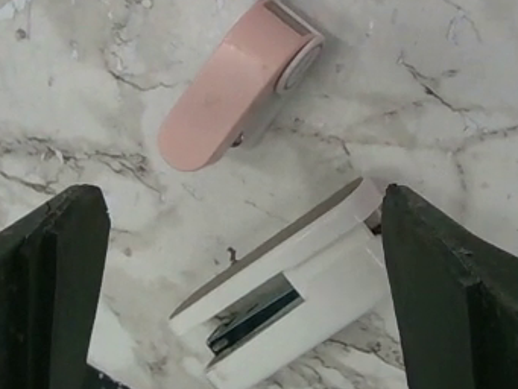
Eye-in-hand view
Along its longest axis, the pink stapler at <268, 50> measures 6.7cm.
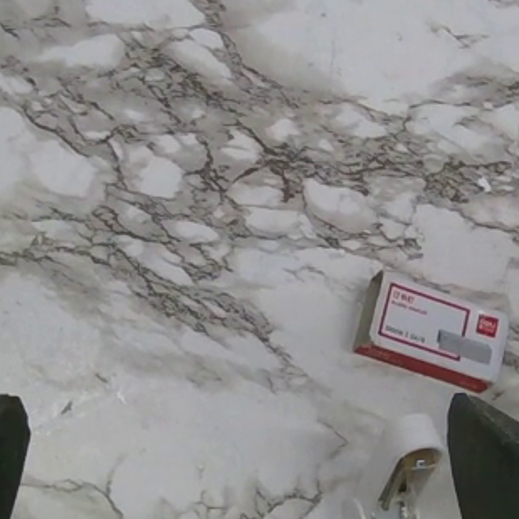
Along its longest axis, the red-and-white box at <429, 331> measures 7.1cm.
